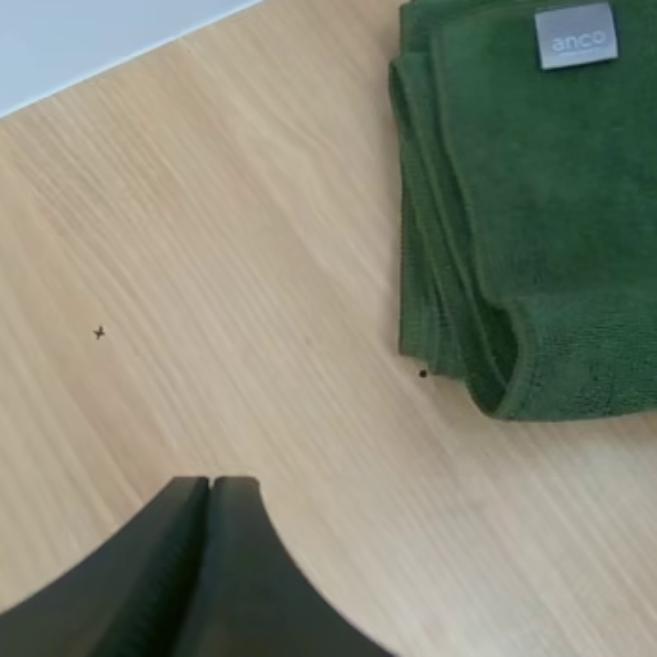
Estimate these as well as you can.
The grey label at (x=575, y=36): how wide? 0.032 m
How far off is the grey label at (x=575, y=36) from the green towel at (x=639, y=231)? 0.088 m
